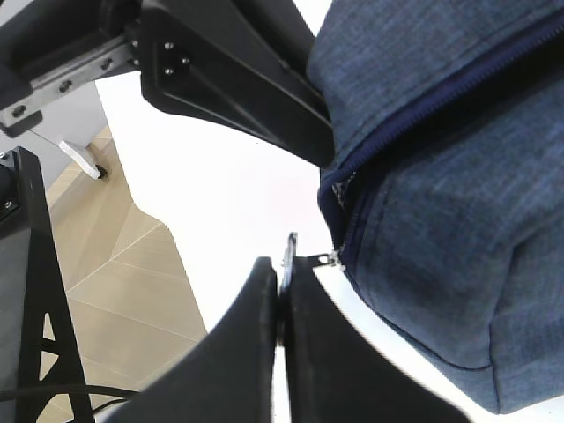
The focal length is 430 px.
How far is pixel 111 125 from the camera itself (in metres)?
0.488

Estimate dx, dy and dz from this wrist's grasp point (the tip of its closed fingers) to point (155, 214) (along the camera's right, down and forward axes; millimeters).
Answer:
(-118, -8, 280)

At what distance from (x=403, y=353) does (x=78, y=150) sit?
1798 millimetres

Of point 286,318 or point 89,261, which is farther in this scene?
point 89,261

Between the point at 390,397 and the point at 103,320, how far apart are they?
5.343ft

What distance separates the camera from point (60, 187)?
1.864 meters

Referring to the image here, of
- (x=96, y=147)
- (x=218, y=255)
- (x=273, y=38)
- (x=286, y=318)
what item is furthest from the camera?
(x=96, y=147)

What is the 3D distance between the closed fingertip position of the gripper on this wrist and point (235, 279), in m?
0.220

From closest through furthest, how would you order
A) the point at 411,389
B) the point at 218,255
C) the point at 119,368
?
the point at 411,389 < the point at 218,255 < the point at 119,368

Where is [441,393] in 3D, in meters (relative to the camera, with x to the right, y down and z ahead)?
(0.088, 0.111, 0.245)

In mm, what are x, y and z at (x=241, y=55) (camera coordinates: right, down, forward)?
(-13, -44, 138)

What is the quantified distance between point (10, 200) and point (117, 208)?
1328mm

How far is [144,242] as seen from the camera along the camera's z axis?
155.7 centimetres

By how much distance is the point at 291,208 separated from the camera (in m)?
0.339

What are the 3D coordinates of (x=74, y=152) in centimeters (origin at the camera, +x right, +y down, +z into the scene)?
(-84.1, -17.5, 174.7)

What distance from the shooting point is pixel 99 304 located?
5.053 feet

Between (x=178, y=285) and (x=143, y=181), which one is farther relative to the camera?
(x=178, y=285)

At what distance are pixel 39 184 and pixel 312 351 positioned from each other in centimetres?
46.2

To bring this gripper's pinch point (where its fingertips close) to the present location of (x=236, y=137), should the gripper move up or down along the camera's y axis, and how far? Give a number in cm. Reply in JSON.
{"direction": "up", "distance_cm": 7.9}

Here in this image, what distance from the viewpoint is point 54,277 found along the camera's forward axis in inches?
16.68

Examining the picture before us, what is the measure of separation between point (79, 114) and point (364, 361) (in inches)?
73.28

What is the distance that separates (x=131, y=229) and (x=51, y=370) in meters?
1.239

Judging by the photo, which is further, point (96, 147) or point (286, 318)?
point (96, 147)

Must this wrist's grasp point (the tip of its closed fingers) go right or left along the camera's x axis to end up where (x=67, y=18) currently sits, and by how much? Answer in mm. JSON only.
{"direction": "left", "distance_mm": 67}

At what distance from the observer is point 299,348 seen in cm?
7.7

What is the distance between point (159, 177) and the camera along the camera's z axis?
0.420 m

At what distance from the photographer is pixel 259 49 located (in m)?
0.141
